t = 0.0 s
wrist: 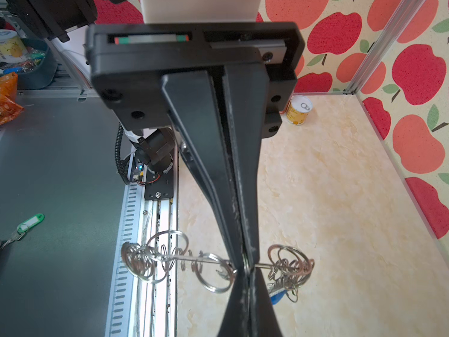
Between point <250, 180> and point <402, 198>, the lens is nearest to point <250, 180>.
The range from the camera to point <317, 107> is 28.7 inches.
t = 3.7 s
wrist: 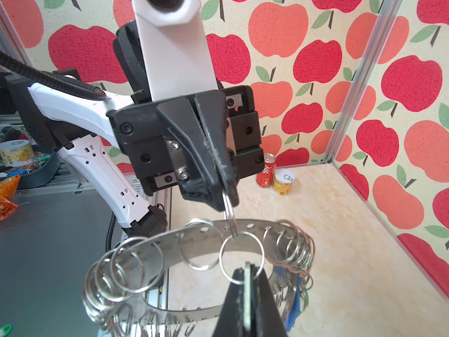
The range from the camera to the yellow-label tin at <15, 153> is 29.1 inches.
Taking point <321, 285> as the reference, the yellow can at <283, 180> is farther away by 7.9 inches.
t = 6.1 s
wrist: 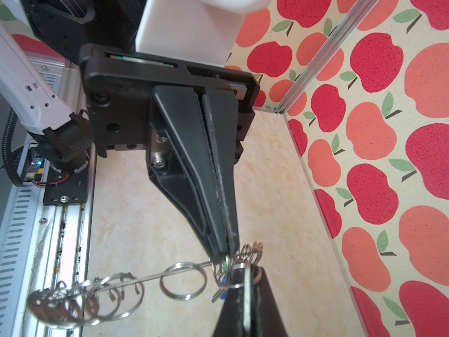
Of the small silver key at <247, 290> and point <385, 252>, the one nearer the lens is the small silver key at <247, 290>.
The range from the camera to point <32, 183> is 18.6 inches.
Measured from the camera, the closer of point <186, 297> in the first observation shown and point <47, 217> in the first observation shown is point <186, 297> in the first observation shown.
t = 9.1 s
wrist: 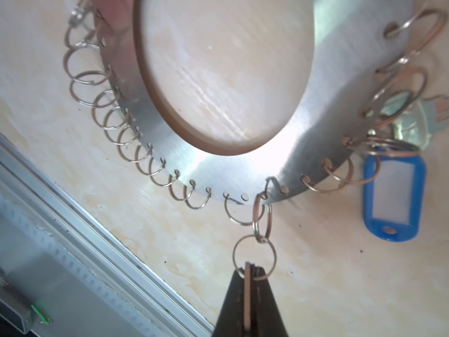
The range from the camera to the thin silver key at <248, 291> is 3.0 inches.
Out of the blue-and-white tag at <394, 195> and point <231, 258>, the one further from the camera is point <231, 258>.
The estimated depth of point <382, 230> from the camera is 3.6 inches.
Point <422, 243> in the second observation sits 21.9 inches from the camera.
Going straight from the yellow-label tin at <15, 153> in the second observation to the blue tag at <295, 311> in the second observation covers 37.6 inches.
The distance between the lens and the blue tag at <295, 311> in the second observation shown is 4.7 inches.
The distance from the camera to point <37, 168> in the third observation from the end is 29.9 inches.
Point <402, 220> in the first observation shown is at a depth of 21.1 inches.
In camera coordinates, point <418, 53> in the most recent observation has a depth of 2.5 inches.
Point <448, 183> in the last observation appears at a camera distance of 2.9 inches.
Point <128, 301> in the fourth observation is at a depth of 10.0 inches.
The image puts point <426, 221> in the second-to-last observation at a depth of 18.8 inches.
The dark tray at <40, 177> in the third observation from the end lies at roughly 29.5 inches from the camera.
